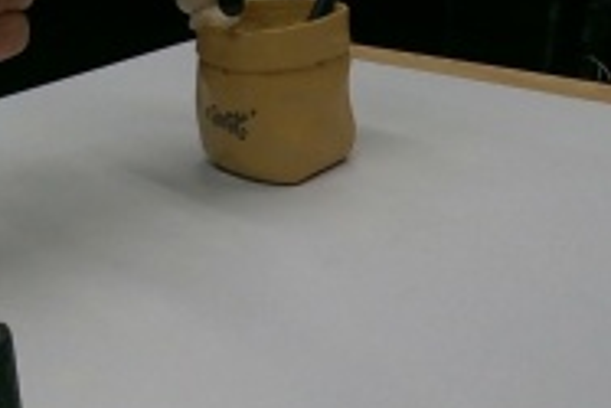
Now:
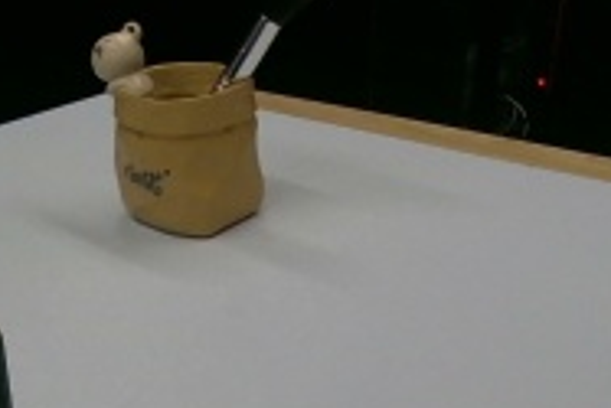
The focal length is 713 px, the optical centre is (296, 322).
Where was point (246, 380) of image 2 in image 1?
[344, 332]
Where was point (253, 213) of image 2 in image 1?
[342, 160]
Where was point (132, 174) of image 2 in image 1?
[214, 116]
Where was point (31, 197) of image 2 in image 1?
[107, 145]
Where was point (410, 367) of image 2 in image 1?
[527, 321]
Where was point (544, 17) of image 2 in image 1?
out of view
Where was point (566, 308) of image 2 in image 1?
out of view
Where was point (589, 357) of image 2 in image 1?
out of view
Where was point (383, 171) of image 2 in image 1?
[481, 117]
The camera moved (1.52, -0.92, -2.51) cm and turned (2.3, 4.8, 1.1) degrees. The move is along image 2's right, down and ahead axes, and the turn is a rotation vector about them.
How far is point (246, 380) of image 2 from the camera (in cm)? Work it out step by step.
Match in image 1: (344, 332)
Lens distortion: small
Without the rotation = (344, 332) rotated by (-2.3, -4.8, -1.1) degrees = (285, 360)
Disparity in x = 285 - 246 = 39 px
Pixels from centre = 285 - 296 = -11 px
Depth = (focal length * move right - pixels from centre * move ahead) / disparity = (713 * 1.52 - (-11) * (-2.51)) / 39 = (1083.76 - 27.61) / 39 = 1056.15 / 39 = 27.1 cm
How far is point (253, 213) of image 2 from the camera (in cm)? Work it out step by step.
Match in image 1: (342, 160)
Lens distortion: small
Without the rotation = (342, 160) rotated by (-2.3, -4.8, -1.1) degrees = (279, 190)
Disparity in x = 279 - 253 = 26 px
Pixels from centre = 279 - 296 = -17 px
Depth = (focal length * move right - pixels from centre * move ahead) / disparity = (713 * 1.52 - (-17) * (-2.51)) / 26 = (1083.76 - 42.67) / 26 = 1041.09 / 26 = 40.0 cm
